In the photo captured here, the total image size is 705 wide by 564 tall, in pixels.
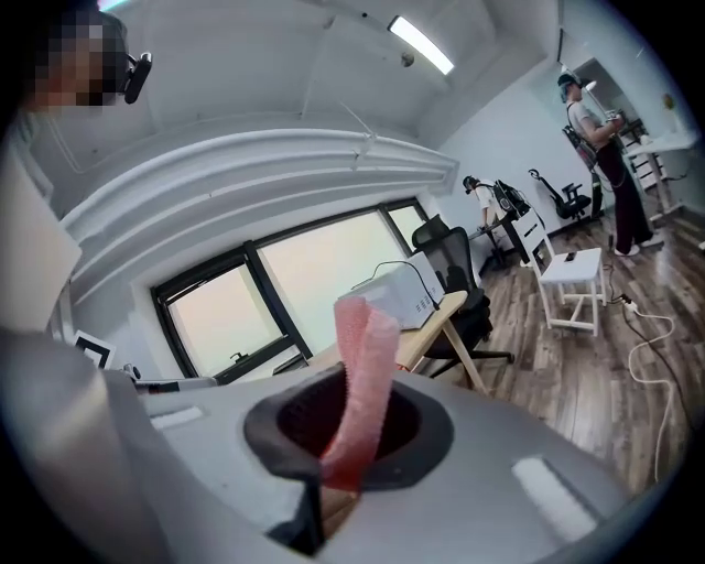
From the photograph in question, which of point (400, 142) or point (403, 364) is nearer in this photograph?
point (403, 364)

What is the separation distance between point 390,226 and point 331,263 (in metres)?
1.041

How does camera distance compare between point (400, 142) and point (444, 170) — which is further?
point (444, 170)

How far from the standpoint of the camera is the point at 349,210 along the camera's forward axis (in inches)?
76.24

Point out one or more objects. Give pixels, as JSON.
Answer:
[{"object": "pink cloth", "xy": [359, 376]}]

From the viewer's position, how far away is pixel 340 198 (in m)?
1.552

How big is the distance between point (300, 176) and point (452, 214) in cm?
275.4

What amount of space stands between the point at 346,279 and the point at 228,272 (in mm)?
1115

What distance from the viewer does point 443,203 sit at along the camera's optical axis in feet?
8.688

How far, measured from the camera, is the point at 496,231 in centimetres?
228.1

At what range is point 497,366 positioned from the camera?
0.903 metres

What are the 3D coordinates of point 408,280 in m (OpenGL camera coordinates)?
(0.213, 0.004, -0.624)

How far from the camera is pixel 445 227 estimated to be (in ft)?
3.476

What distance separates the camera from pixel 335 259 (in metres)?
1.735

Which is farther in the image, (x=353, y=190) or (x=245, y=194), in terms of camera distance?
(x=353, y=190)

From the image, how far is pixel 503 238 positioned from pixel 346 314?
3515 mm

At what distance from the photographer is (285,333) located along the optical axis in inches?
50.41

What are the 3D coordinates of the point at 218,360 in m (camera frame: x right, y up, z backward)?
(-1.068, -0.631, -1.034)
